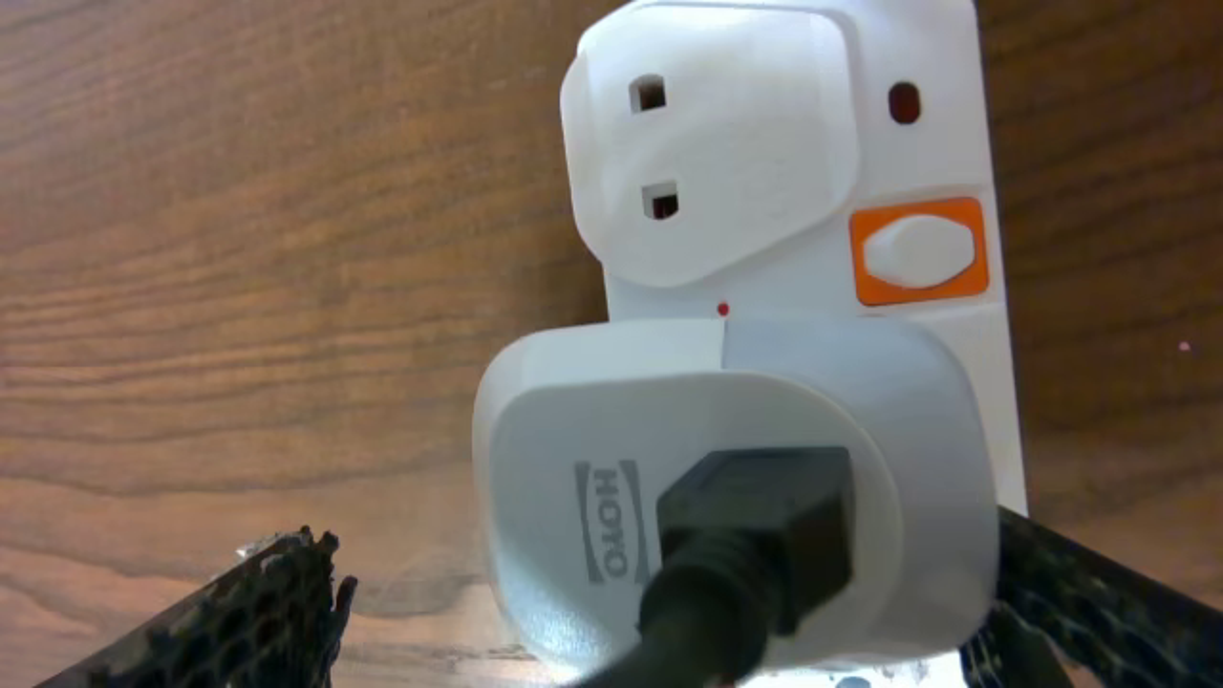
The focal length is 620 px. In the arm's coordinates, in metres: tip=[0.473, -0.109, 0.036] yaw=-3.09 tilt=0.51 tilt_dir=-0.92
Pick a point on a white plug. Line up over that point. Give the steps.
White plug: pixel (574, 442)
Going straight down, the gripper lands at: (604, 568)
Offset right in the picture ~ 0.001 m
Offset up in the picture ~ 0.022 m
Picture right, in the arm's axes = (cos(yaw), sin(yaw)) = (cos(-3.09), sin(-3.09)) = (-0.999, -0.052)
Picture up, in the arm's axes = (-sin(yaw), cos(yaw)) = (0.052, -0.999)
Move = offset right * picture right + offset up * picture up = 0.001 * (-0.999, -0.052) + 0.022 * (0.052, -0.999) = (0.000, -0.022) m
Target = tip + move = (0.473, -0.109) + (0.000, -0.022) = (0.473, -0.131) m
Distance to move = sqrt(0.000**2 + (-0.022)**2) = 0.022 m
Lined up already (within 0.02 m)? 0.022 >= 0.02, so no
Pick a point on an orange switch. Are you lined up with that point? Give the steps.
Orange switch: pixel (918, 253)
Going straight down, the gripper lands at: (604, 568)
Offset right in the picture ~ 0.047 m
Offset up in the picture ~ 0.049 m
Picture right, in the arm's axes = (cos(yaw), sin(yaw)) = (cos(-3.09), sin(-3.09)) = (-0.999, -0.052)
Picture up, in the arm's axes = (-sin(yaw), cos(yaw)) = (0.052, -0.999)
Move = offset right * picture right + offset up * picture up = 0.047 * (-0.999, -0.052) + 0.049 * (0.052, -0.999) = (-0.044, -0.051) m
Target = tip + move = (0.473, -0.109) + (-0.044, -0.051) = (0.429, -0.160) m
Distance to move = sqrt((-0.044)**2 + (-0.051)**2) = 0.067 m
Lined up (within 0.02 m)? 0.067 >= 0.02, so no
